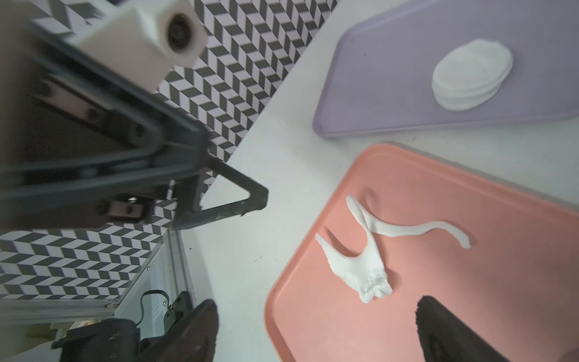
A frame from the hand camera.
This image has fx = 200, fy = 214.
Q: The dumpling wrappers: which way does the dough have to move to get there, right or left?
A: Right
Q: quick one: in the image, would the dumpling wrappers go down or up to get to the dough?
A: Down
